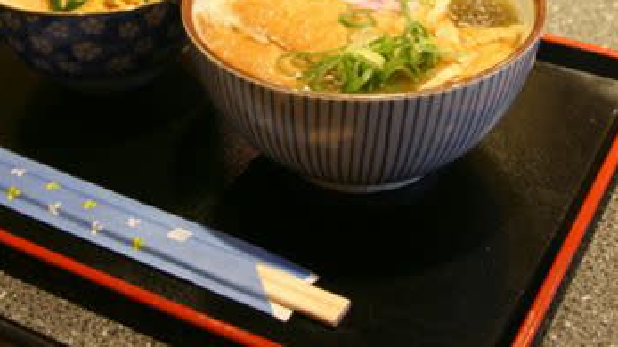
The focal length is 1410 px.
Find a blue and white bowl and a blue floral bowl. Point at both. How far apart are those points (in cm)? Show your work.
Blue and white bowl: at (364, 118), depth ≈ 62.4 cm
Blue floral bowl: at (98, 32), depth ≈ 73.6 cm
Difference across the image ≈ 13.5 cm
Depth difference = 73.6 − 62.4 = 11.2 cm
Distance = √(difference across the image² + depth difference²) = √(13.5² + 11.2²) = 17.5 cm
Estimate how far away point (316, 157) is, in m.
0.651
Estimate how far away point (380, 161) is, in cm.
64.8
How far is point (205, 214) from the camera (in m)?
0.693
